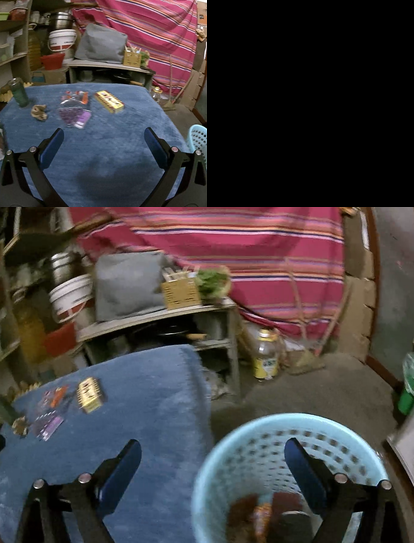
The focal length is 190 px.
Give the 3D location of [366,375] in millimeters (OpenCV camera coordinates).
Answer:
(1200, -17, 1018)

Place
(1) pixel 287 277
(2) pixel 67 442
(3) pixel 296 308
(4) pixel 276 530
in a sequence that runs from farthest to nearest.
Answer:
(3) pixel 296 308
(1) pixel 287 277
(2) pixel 67 442
(4) pixel 276 530

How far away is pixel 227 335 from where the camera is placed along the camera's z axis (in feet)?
2.83

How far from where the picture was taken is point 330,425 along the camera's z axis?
8.70 inches

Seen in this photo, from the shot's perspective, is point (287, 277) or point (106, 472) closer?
point (106, 472)

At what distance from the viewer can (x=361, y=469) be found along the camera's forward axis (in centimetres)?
17.0

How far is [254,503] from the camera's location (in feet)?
1.00

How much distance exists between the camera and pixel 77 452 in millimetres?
242

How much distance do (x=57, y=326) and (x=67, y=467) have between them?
106.1 cm

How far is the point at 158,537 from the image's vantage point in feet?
0.42

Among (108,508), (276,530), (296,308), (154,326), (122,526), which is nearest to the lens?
(108,508)

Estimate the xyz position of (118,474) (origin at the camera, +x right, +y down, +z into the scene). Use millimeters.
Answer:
(-44, 48, 75)

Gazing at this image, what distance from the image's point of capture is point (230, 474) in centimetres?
23.8

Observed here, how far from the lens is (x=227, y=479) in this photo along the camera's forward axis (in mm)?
234

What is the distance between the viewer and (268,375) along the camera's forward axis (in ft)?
3.59

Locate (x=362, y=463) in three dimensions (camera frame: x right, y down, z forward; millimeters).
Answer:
(220, 122, 171)

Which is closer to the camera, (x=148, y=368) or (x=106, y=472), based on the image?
(x=106, y=472)

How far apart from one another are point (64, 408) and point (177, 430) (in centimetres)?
32.8

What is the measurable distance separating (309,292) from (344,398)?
76.3cm

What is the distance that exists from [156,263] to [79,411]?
0.69 metres

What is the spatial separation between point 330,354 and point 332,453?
1414 millimetres

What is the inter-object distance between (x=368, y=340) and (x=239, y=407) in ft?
3.93
